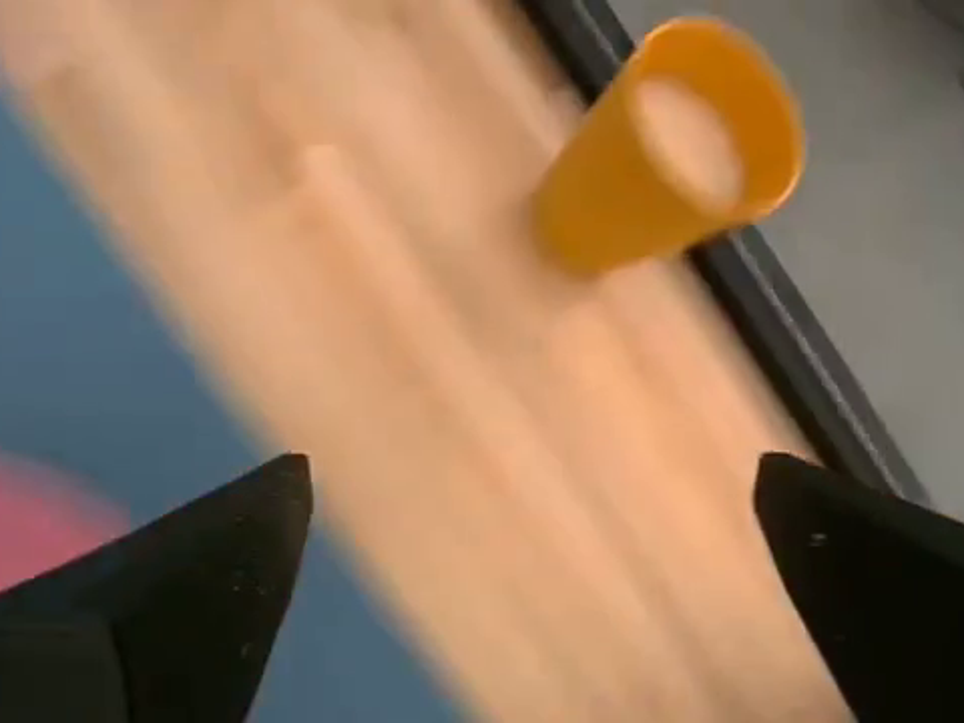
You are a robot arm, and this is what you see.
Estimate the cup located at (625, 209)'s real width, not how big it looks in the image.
7.0 centimetres

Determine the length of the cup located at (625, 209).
10.9 centimetres

